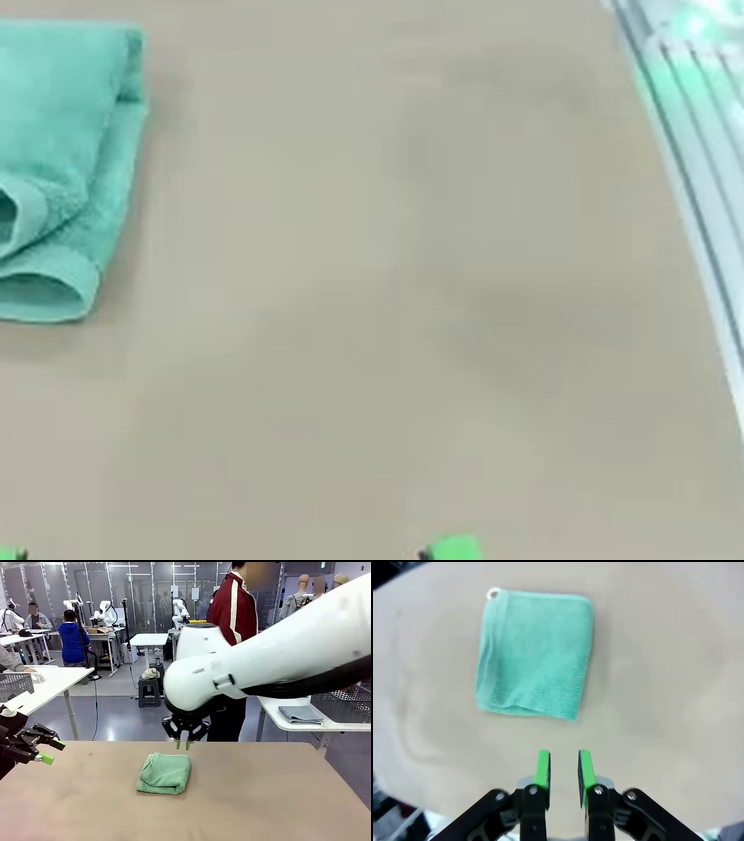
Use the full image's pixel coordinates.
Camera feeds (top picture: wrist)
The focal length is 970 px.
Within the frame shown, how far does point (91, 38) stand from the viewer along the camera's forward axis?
1.608ft

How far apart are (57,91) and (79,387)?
0.580ft

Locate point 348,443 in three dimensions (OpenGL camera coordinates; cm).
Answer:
(-0.8, -6.5, -38.6)

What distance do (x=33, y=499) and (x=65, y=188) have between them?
145mm

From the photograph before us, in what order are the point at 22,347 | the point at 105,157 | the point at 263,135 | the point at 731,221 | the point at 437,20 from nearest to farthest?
the point at 22,347 → the point at 105,157 → the point at 263,135 → the point at 437,20 → the point at 731,221

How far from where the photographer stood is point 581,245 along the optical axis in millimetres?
471

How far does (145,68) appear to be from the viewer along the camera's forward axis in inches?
19.90

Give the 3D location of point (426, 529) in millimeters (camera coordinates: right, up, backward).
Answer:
(23, -95, -368)

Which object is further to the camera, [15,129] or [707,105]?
[707,105]

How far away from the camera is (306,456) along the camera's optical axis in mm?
378

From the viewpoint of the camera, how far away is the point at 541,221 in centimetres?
47.5

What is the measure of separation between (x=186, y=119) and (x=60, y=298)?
12.8cm

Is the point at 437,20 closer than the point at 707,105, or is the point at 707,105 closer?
the point at 437,20

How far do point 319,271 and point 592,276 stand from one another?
0.131m

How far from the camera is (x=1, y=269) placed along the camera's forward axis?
390mm

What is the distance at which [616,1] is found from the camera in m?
0.851

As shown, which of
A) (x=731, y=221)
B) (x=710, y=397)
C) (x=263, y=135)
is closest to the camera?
(x=710, y=397)

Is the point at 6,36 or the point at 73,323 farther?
the point at 6,36

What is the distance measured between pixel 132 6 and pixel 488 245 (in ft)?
0.817

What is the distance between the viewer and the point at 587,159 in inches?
20.04

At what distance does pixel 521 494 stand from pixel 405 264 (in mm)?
121

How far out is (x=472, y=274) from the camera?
448mm

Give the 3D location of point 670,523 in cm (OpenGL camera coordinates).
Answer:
(12.6, -9.8, -38.4)
